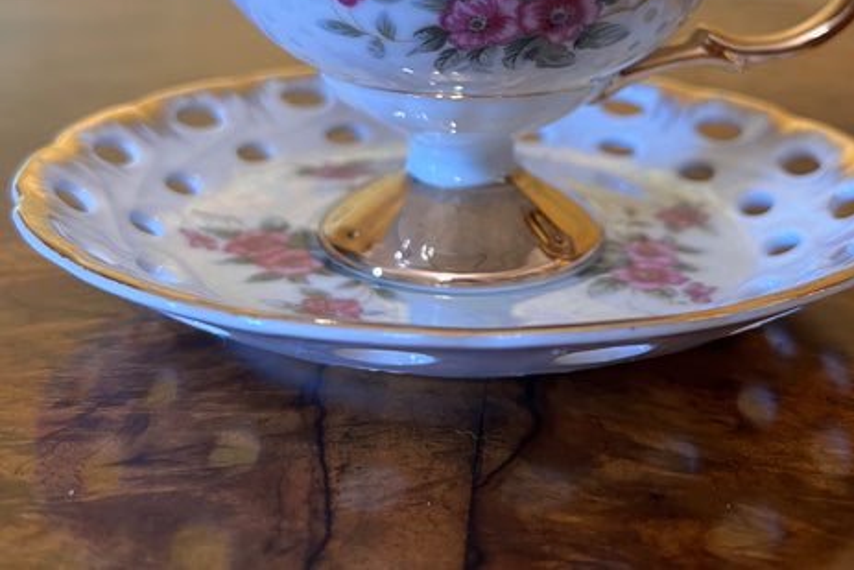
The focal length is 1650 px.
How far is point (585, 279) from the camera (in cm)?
25.6
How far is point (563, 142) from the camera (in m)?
0.332
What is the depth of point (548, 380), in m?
0.220
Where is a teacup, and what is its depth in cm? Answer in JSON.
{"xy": [487, 15], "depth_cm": 23.0}
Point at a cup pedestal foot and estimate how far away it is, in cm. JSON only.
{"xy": [460, 231], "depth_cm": 26.1}
